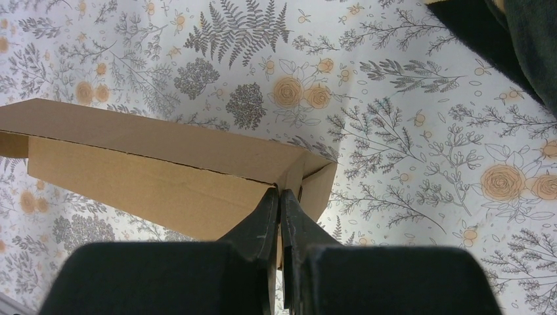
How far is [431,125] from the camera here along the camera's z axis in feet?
1.040

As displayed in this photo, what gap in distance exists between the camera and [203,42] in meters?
0.396

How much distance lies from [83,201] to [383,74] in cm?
53.2

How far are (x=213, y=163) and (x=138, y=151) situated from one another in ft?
0.170

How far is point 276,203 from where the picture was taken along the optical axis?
121 mm

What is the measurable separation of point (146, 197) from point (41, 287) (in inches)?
21.77

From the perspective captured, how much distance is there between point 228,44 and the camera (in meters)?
0.385

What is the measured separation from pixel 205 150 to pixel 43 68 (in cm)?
52.2

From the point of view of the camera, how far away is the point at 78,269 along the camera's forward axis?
3.2 centimetres

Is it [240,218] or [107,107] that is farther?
[107,107]

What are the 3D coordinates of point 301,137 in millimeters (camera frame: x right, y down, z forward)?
(26, -30, 366)

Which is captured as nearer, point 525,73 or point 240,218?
point 240,218

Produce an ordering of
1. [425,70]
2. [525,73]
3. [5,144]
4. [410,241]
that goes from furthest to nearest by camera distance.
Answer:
1. [410,241]
2. [425,70]
3. [525,73]
4. [5,144]

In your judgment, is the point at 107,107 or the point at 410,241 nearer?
the point at 410,241

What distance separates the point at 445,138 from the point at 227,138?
25.0 cm

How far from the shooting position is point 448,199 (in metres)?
0.319

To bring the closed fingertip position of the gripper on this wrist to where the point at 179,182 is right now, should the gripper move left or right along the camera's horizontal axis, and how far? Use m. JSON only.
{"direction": "left", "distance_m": 0.074}

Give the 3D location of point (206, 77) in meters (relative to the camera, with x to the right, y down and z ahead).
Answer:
(-0.105, -0.117, 0.400)

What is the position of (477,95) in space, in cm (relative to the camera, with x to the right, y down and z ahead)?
(20.9, -7.0, 30.0)

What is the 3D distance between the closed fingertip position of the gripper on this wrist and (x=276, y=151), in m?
0.038

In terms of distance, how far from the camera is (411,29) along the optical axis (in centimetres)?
31.4

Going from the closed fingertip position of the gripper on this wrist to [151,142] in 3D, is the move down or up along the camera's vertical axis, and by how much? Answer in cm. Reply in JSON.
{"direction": "up", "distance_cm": 3.0}

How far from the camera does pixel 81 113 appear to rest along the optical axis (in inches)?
8.73

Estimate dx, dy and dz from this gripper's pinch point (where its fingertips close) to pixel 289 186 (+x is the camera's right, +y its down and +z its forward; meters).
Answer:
(0.005, -0.004, 0.013)

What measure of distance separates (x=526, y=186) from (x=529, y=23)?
0.162 meters

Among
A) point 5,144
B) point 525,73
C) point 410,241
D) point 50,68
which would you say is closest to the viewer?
point 5,144

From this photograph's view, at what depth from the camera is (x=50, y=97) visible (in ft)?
1.651
